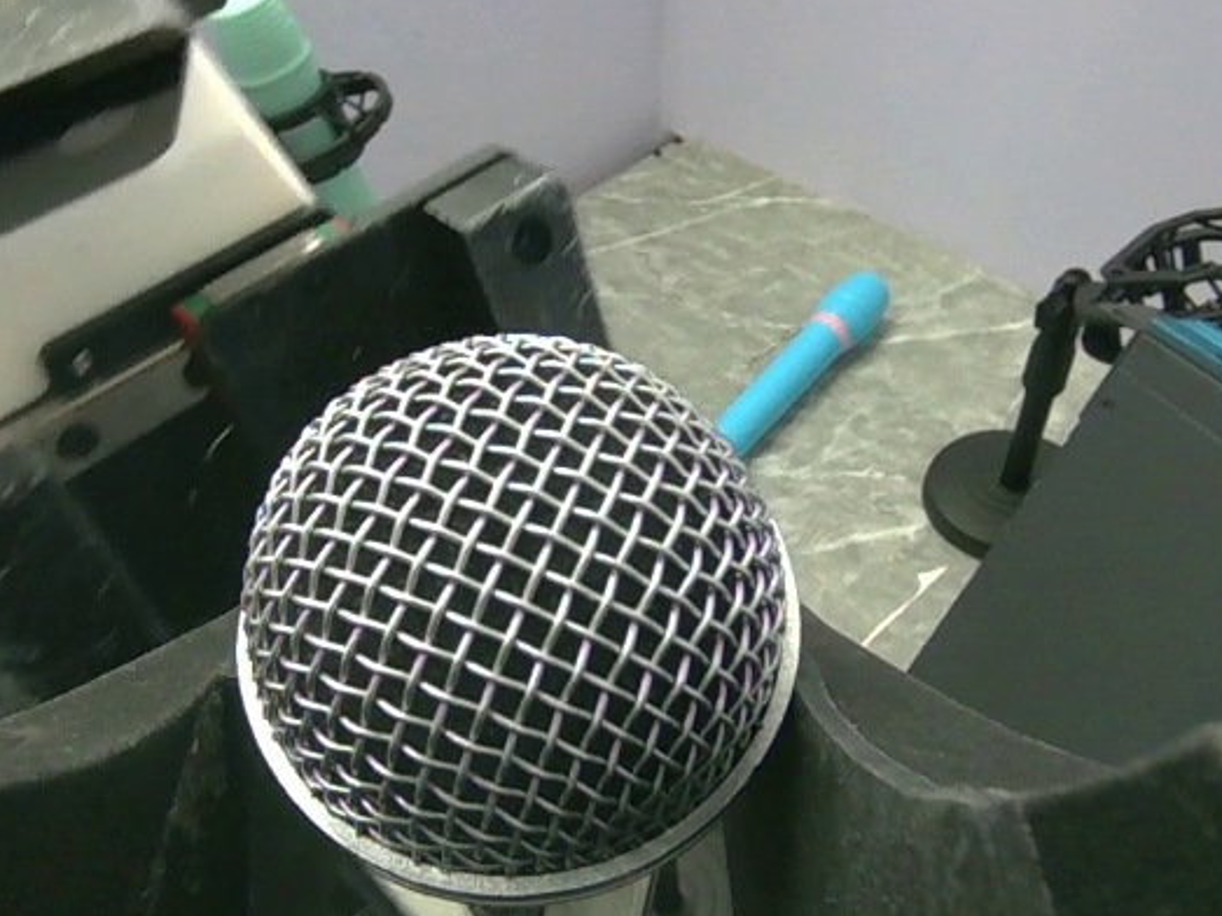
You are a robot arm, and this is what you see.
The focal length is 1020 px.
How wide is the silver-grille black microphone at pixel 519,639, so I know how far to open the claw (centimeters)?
5.2

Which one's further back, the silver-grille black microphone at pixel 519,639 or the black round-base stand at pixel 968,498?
black round-base stand

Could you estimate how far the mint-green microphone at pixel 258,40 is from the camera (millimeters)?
506

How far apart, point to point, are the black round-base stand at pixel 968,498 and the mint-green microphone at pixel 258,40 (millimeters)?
507

